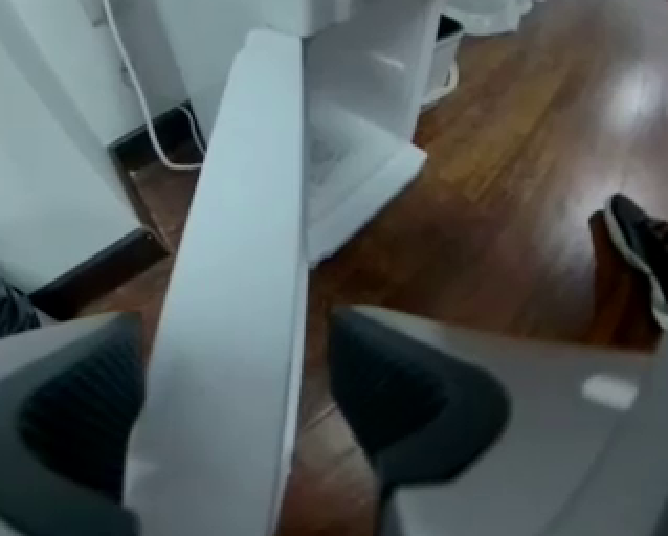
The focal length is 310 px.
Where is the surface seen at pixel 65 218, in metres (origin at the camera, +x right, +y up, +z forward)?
(-0.324, 0.039, 0.295)

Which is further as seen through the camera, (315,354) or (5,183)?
(315,354)

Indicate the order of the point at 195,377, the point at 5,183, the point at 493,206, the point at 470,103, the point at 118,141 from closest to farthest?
the point at 195,377 → the point at 5,183 → the point at 118,141 → the point at 493,206 → the point at 470,103

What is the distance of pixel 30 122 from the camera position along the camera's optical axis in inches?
7.22

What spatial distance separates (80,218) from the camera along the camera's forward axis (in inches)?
12.29

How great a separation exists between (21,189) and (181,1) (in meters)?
0.280

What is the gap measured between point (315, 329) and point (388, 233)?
0.192m

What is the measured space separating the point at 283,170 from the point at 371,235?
1.376 ft

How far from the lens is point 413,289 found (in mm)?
517

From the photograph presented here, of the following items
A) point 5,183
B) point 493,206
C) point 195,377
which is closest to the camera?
point 195,377

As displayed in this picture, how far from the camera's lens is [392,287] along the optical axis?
51.4 centimetres

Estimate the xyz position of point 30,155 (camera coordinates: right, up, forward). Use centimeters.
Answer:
(-30.3, 9.5, 20.7)

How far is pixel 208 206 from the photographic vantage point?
0.372 ft

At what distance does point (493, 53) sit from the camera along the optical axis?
780mm

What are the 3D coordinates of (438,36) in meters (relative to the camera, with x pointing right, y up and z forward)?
(0.258, 0.452, 0.571)

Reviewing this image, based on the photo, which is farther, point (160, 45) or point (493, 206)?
point (493, 206)

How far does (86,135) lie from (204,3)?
30.9 cm

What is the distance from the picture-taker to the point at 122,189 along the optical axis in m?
0.411

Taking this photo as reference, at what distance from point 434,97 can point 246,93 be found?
23.21 inches

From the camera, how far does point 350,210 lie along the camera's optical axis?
1.683ft

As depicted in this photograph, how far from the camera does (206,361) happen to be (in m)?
0.097

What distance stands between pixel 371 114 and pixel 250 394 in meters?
0.502

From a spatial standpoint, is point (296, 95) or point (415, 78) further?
point (415, 78)
